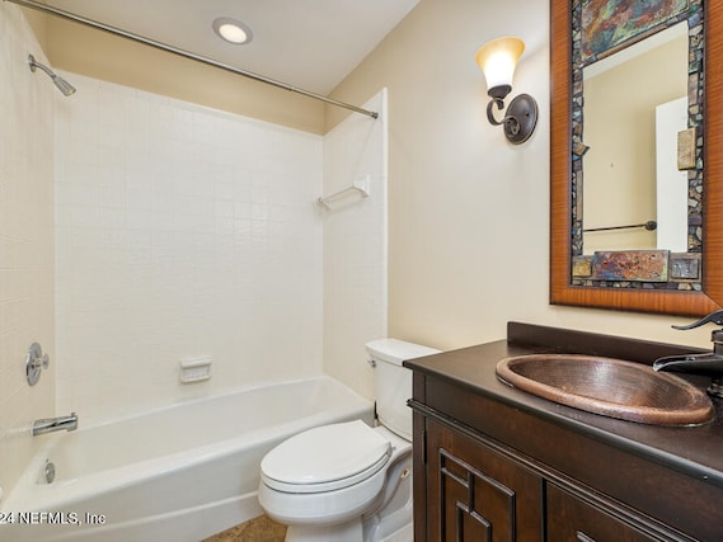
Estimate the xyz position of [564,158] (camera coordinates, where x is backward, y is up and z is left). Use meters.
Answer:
(-1.00, 0.35, -0.63)

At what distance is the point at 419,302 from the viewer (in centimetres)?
161

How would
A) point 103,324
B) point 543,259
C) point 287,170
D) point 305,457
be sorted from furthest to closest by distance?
point 287,170 > point 103,324 > point 305,457 > point 543,259

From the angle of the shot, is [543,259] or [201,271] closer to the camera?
[543,259]

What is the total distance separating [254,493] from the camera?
4.99 ft

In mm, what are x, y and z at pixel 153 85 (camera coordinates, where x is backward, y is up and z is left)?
(-1970, 1077, 1204)

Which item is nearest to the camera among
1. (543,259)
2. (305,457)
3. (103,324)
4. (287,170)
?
(543,259)

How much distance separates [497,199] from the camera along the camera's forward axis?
1.22 meters

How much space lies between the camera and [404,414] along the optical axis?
55.6 inches

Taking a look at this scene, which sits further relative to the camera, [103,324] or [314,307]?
[314,307]

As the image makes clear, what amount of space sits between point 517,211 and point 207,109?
1954 millimetres

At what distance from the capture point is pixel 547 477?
588 millimetres

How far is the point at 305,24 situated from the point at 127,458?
8.07ft

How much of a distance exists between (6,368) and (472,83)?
6.65 feet

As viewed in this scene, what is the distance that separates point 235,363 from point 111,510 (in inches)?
39.0

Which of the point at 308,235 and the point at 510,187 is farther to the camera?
the point at 308,235

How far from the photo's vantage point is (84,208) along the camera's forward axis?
71.4 inches

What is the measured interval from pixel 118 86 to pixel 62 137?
402 mm

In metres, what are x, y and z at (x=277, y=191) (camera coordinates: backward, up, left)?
(-2.33, 0.56, 0.58)

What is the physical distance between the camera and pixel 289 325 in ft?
7.87

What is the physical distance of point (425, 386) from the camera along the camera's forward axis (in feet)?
2.90

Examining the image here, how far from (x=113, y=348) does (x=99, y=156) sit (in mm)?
1047

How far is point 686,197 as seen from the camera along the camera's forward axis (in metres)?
0.77
